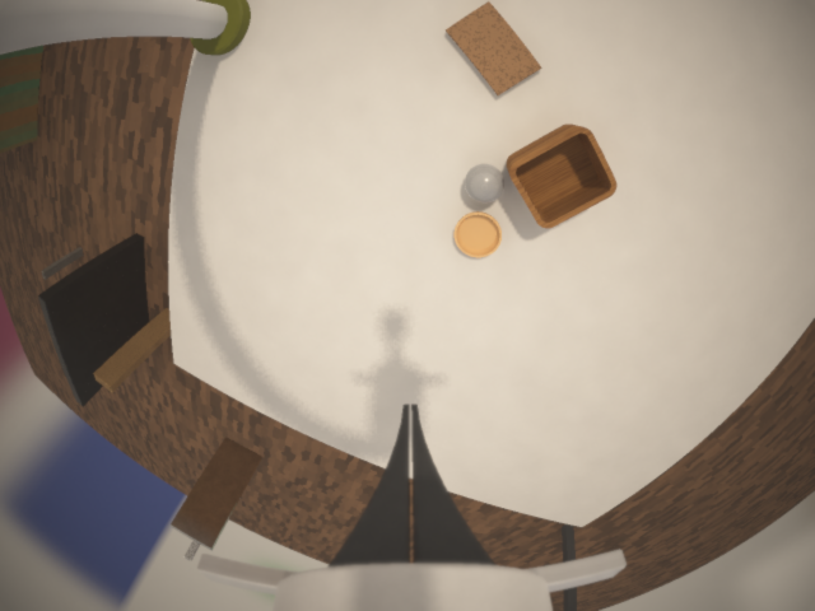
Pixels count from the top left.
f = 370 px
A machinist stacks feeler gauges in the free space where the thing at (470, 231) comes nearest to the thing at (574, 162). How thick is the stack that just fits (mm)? Approx. 40 millimeters
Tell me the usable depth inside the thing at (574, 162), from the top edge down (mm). Approx. 50 millimeters
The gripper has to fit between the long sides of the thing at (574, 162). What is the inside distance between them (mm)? Approx. 65 millimeters
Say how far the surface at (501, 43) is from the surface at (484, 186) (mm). Approx. 155 millimeters
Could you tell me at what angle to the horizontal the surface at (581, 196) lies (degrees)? Approx. 89 degrees
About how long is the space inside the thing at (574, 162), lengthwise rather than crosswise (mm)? Approx. 82 millimeters
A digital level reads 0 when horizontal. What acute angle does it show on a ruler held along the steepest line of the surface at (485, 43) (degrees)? Approx. 0 degrees
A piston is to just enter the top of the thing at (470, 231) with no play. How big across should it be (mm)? Approx. 50 millimeters
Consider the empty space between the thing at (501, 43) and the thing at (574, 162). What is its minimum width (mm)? Approx. 62 millimeters
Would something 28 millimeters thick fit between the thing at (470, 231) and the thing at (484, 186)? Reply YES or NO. NO
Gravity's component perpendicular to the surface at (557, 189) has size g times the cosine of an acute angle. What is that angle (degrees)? Approx. 0 degrees
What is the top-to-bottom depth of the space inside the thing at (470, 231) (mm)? Approx. 11 millimeters
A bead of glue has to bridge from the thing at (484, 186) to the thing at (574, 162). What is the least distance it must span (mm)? Approx. 7 millimeters
